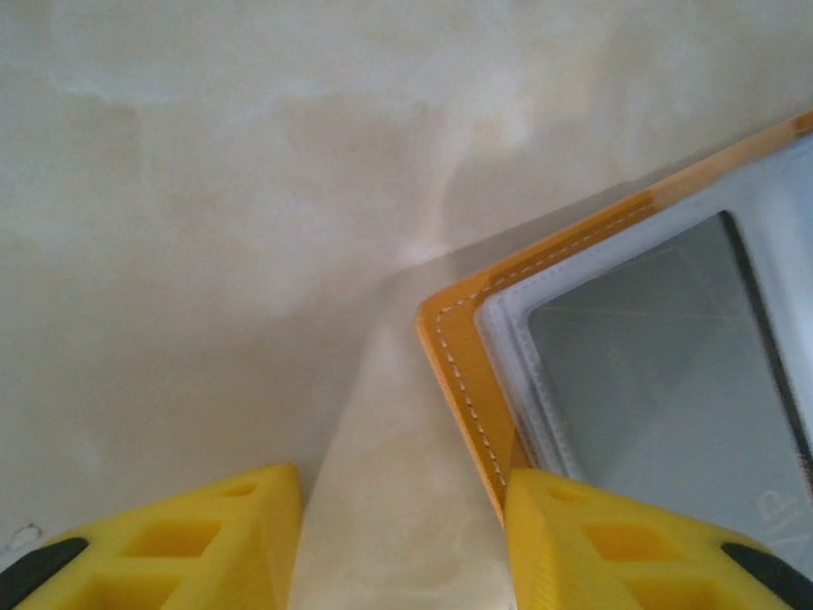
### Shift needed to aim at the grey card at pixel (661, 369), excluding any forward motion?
Right 5.3 cm; up 1.6 cm.

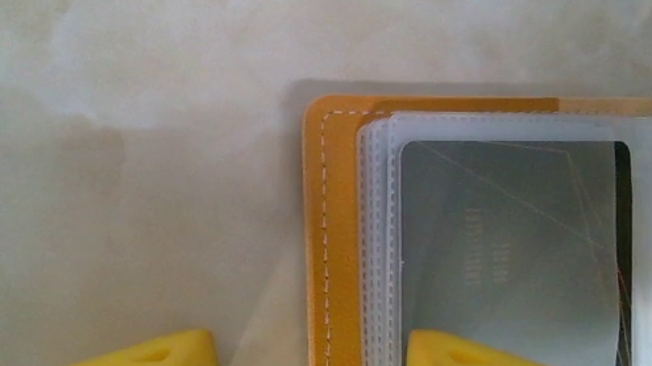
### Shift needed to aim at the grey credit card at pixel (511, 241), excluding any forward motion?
Right 3.9 cm; up 1.5 cm.

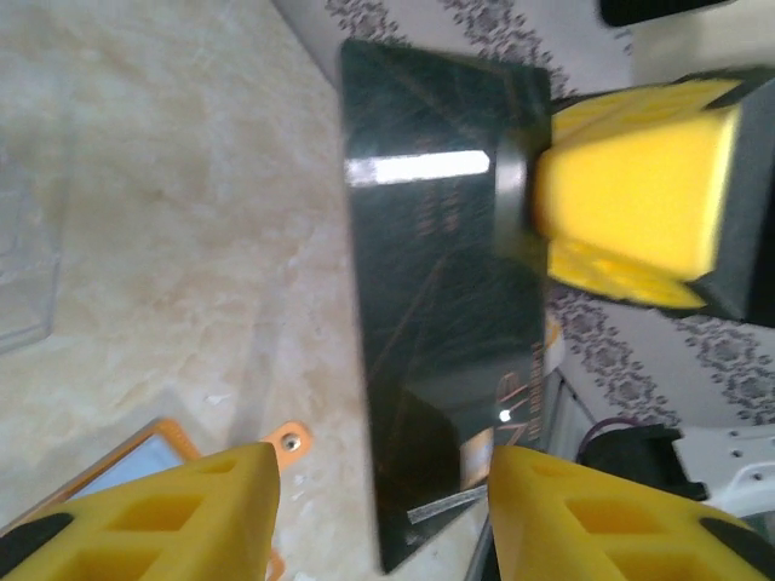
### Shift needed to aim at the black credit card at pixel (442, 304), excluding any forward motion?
Right 1.1 cm; up 2.9 cm.

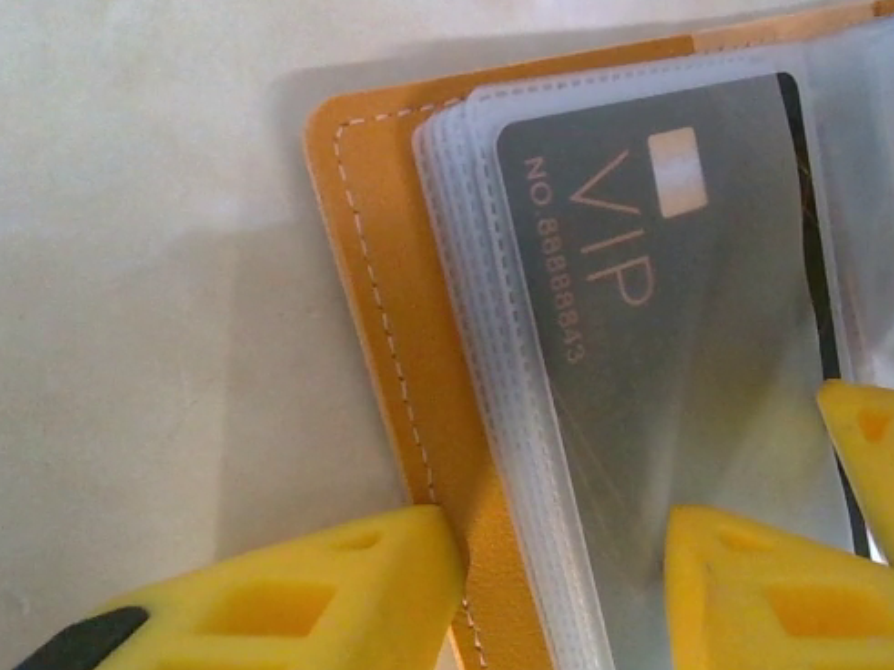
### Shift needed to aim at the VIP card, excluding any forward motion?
Right 1.8 cm; up 2.2 cm.

